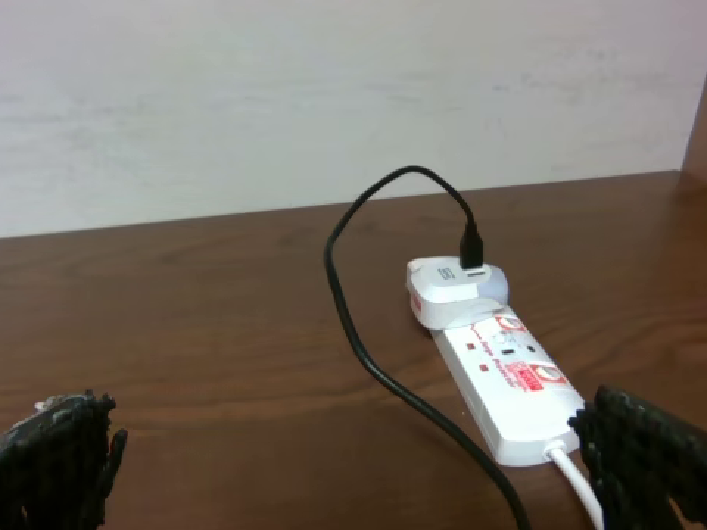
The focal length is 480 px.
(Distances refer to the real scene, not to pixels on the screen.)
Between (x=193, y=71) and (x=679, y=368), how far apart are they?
0.541 metres

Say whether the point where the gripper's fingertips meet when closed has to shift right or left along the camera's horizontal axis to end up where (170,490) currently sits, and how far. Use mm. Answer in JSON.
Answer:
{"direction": "left", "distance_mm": 105}

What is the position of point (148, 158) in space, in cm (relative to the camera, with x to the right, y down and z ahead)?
(-24.9, -12.9, 56.7)

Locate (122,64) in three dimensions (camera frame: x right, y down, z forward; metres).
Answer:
(-0.255, -0.222, 0.514)

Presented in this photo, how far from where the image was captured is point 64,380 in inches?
14.26

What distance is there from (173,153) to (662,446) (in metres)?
0.586

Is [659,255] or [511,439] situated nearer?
[511,439]

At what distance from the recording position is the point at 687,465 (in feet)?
0.229

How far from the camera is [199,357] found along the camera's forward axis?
38.1 cm

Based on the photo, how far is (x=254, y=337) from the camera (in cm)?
40.2

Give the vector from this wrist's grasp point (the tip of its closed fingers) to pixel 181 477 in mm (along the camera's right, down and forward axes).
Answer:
(-100, 95, 191)

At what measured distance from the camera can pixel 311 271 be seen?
0.491 metres

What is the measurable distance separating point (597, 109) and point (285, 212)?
43.1 centimetres

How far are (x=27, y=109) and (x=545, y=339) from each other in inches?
23.03

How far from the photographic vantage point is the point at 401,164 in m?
0.628

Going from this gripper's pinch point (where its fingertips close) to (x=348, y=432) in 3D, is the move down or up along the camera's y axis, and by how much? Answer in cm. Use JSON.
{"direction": "down", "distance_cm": 7.5}

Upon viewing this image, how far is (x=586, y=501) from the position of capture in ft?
0.842

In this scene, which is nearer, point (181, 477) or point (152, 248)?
point (181, 477)

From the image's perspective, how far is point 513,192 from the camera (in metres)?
0.658

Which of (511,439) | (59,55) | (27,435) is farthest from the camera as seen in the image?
(59,55)

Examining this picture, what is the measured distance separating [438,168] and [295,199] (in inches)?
7.63

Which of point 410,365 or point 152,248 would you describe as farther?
point 152,248

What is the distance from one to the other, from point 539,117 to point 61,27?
1.872 feet

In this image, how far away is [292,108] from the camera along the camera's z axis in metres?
0.569

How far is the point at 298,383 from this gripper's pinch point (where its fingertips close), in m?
0.266

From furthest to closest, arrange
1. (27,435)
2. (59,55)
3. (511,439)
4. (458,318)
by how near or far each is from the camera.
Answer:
(59,55), (458,318), (511,439), (27,435)

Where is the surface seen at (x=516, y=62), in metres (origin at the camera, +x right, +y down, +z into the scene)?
(0.198, -0.247, 0.588)
